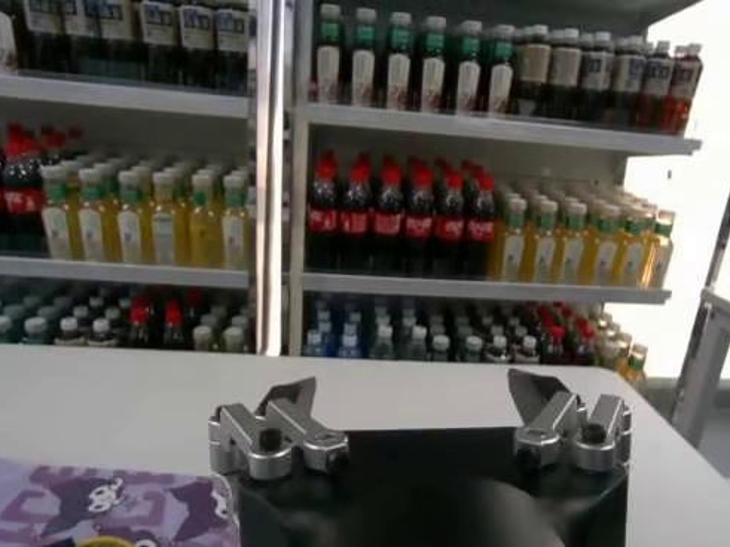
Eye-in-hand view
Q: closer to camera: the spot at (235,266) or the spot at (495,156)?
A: spot at (235,266)
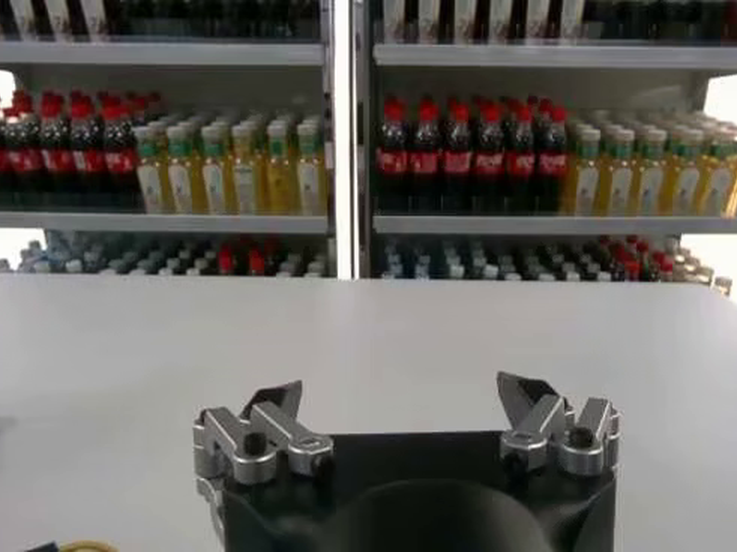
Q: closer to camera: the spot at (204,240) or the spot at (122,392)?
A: spot at (122,392)
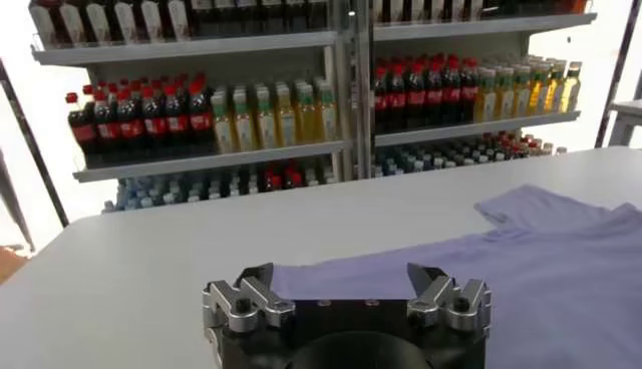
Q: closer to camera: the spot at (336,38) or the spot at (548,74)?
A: spot at (336,38)
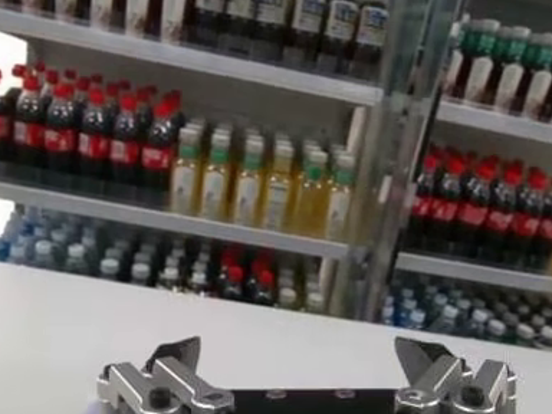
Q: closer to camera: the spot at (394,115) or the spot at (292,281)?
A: spot at (394,115)
